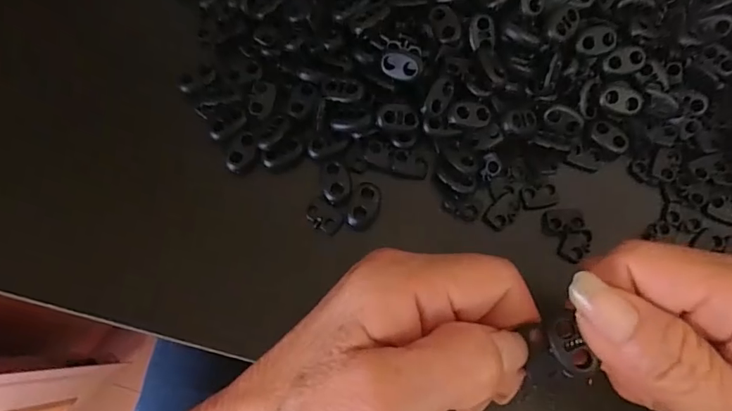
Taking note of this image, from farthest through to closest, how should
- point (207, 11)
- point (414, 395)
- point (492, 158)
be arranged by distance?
point (207, 11) > point (492, 158) > point (414, 395)

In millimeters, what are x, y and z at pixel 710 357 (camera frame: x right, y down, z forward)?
(96, 43, 138)

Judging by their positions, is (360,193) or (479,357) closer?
(479,357)

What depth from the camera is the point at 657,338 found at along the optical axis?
5.67 inches

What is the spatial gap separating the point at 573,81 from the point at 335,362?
0.186 meters

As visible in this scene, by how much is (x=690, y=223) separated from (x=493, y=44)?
129 millimetres

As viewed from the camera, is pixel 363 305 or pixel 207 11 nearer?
pixel 363 305

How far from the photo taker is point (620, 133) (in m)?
0.244

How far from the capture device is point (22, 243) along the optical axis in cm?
39.3

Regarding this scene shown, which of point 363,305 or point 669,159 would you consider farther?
point 669,159

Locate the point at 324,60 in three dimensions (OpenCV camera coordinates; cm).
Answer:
(-2.0, -7.1, 23.9)

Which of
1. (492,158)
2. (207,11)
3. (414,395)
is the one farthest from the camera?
(207,11)

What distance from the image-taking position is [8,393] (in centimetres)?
58.7

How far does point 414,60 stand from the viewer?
0.232 meters

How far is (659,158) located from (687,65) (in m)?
0.052

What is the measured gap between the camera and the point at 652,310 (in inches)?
5.85

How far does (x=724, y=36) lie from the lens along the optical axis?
0.818 ft

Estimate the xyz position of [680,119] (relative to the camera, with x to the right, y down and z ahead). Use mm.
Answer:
(157, -43, 245)

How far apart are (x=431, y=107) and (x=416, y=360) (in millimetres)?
128

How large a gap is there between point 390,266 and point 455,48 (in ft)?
0.446

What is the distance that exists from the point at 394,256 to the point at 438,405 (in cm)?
4.7

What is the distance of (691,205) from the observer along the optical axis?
0.239 metres

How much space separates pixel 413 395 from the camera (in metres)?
0.136
